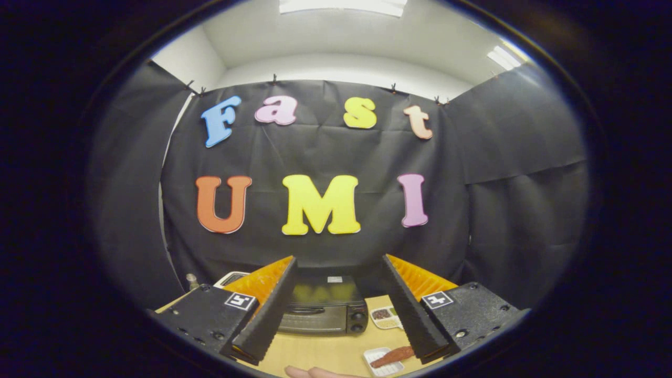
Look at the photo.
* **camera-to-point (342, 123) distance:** 839mm.
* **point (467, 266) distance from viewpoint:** 723mm.
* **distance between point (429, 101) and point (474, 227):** 1108mm.
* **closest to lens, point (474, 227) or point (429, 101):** Point (474, 227).
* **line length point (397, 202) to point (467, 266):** 714mm.
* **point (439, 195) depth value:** 836mm.
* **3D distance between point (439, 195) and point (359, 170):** 488mm.
